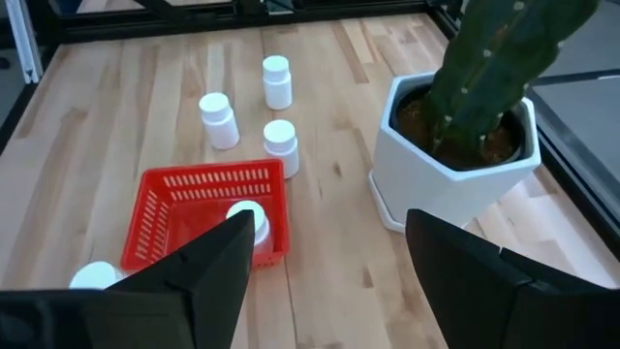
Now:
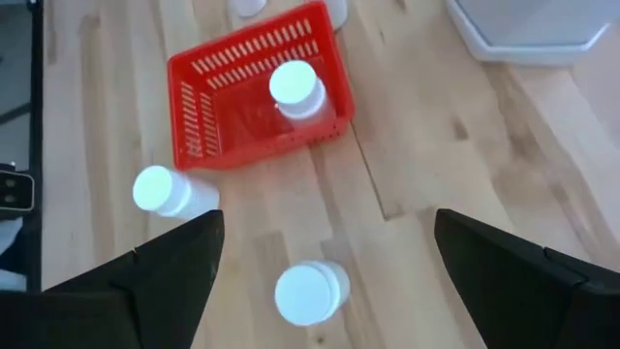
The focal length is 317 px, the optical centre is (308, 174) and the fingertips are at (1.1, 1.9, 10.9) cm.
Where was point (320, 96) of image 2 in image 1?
[265, 229]
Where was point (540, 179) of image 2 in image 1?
[420, 330]
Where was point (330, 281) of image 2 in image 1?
out of view
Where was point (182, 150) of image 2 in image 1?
[132, 251]
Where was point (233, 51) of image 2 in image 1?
[202, 177]
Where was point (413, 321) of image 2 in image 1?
out of view
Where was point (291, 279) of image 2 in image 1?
out of view
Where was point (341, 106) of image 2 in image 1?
[279, 241]
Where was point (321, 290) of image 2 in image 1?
out of view
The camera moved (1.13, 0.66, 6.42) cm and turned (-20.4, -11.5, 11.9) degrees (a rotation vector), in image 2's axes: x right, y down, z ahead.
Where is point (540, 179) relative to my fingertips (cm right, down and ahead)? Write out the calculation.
In image 1: (420, 330)
Lens distortion: small
Without the rotation = (420, 330) rotated by (20.4, 11.5, -11.9) degrees = (503, 183)
Disparity in x = 503 - 540 = -37 px
Pixels from centre = 503 - 308 = 195 px
Depth = (focal length × move right - pixels from centre × move ahead) / disparity = (317 × 1.13 - 195 × 6.42) / (-37) = (358.21 - 1251.9) / (-37) = -893.69 / (-37) = 24.2 cm
Right of the camera ≈ 18.0 cm
Down from the camera ≈ 0.4 cm
From the fingertips = (right, down, depth) - fingertips = (18.0, 0.4, 24.2) - (1.1, 1.9, 10.9) = (16.9, -1.5, 13.3) cm
Is that point where the fingertips would close? no
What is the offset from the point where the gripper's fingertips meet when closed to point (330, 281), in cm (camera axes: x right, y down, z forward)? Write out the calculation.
In image 1: out of view, so can't triangulate
Depth by eye ≈ 20.1 cm
Right of the camera = (x - centre x) × depth / focal length = (330 - 308) × 20.1 / 317 = 1.4 cm
Down from the camera = (y - centre y) × depth / focal length = (281 - 174) × 20.1 / 317 = 6.8 cm
From the fingertips = (right, down, depth) - fingertips = (1.4, 6.8, 20.1) - (1.1, 1.9, 10.9) = (0.3, 4.9, 9.2) cm
Is that point where the fingertips would close? no
